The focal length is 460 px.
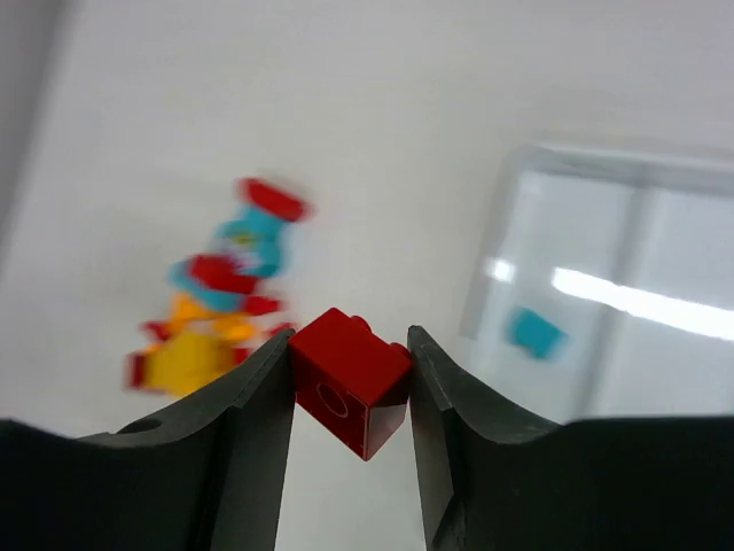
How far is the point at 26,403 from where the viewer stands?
56.9 centimetres

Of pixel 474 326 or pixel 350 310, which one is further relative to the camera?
pixel 350 310

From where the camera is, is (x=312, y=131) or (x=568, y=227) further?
(x=312, y=131)

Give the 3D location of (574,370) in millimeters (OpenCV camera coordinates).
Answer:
(135, 60, 296)

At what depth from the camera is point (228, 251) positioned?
1.320 feet

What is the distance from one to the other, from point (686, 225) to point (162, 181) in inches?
19.16

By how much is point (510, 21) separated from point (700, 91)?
0.465 feet

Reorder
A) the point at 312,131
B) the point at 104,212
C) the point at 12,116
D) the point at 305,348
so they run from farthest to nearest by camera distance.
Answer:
the point at 12,116
the point at 104,212
the point at 312,131
the point at 305,348

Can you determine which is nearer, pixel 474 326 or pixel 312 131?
pixel 474 326

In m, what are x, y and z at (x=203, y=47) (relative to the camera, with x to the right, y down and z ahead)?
(-0.182, -0.254, 0.494)

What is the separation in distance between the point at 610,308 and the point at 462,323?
9.9cm

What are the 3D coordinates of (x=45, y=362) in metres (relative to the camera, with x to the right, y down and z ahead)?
(-0.405, 0.104, 0.561)

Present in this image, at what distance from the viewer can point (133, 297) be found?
1.641 ft

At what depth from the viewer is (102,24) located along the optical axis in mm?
583

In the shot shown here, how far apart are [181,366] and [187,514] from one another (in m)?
0.378

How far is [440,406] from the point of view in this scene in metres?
0.083

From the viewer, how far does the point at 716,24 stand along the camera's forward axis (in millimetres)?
286

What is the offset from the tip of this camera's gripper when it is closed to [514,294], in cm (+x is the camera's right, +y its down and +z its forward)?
(10.7, -0.8, 16.9)

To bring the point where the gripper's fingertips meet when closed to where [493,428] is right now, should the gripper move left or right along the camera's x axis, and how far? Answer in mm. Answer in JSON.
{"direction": "right", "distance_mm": 24}

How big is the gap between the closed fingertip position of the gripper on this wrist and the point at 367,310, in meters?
0.224

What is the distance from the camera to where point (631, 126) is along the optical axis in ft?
0.989

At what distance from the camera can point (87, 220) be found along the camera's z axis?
554 millimetres

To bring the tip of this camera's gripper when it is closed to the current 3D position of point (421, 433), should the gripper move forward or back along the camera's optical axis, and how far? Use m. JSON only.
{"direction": "back", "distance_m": 0.049}

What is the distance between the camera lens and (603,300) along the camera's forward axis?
0.963 feet

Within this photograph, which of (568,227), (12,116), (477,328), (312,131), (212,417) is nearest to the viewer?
(212,417)

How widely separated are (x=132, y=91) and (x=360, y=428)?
575 mm

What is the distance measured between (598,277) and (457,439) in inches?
10.79
